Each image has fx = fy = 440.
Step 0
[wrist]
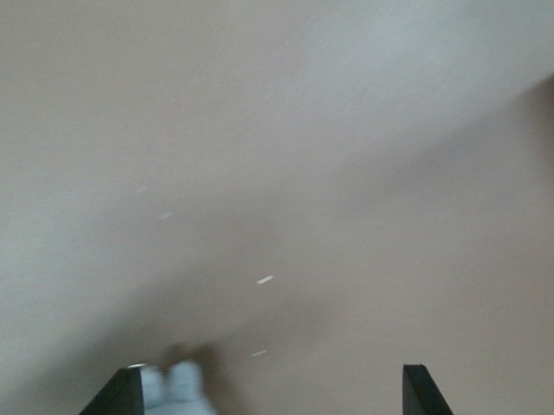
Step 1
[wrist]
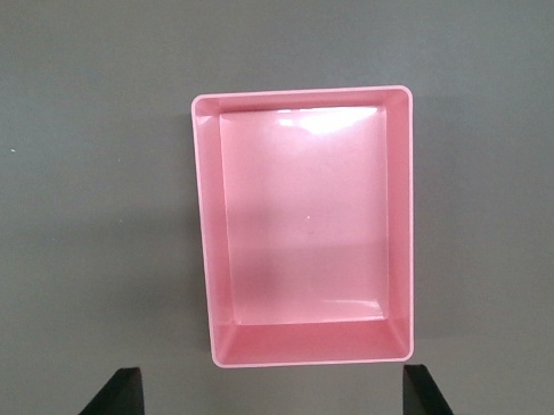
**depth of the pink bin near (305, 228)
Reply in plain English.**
The distance from the camera to the pink bin near (305, 228) is 603 mm.

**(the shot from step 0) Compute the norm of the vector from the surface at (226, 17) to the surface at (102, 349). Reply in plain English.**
From the surface at (226, 17) to the surface at (102, 349) it is 250 mm.

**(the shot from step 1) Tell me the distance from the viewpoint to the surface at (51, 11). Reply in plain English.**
The z-distance from the camera to the surface at (51, 11) is 577 mm.

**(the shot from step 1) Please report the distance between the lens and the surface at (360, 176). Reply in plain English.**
The camera's distance to the surface at (360, 176) comes out to 585 mm.

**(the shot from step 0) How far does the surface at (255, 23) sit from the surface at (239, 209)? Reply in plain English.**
The straight-line distance between the surface at (239, 209) and the surface at (255, 23) is 126 mm.

